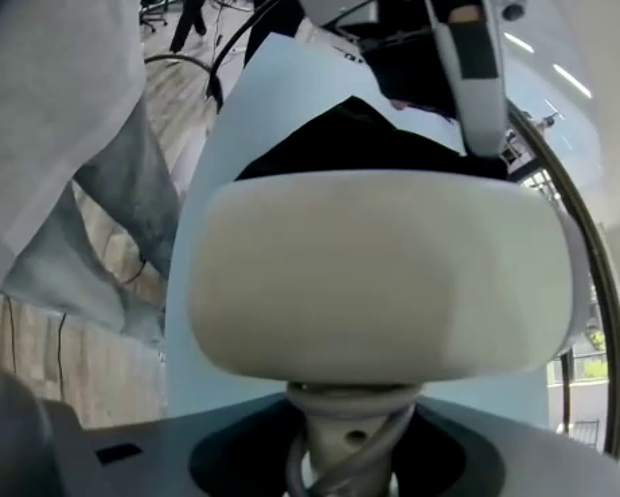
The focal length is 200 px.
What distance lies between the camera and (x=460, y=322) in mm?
51

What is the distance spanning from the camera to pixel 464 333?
0.050 metres

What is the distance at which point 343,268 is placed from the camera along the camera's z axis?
0.203ft

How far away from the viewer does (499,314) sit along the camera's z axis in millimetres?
48

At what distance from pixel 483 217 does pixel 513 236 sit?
0.047 ft

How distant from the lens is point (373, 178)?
0.064 meters

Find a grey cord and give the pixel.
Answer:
(346, 461)

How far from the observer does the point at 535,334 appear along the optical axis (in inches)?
1.65

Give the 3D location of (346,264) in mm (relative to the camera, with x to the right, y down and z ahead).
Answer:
(11, 5, 62)

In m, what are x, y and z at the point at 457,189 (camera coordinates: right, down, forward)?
(0.049, -0.022, 0.058)

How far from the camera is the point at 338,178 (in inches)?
2.63

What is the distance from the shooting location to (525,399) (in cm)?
21.8
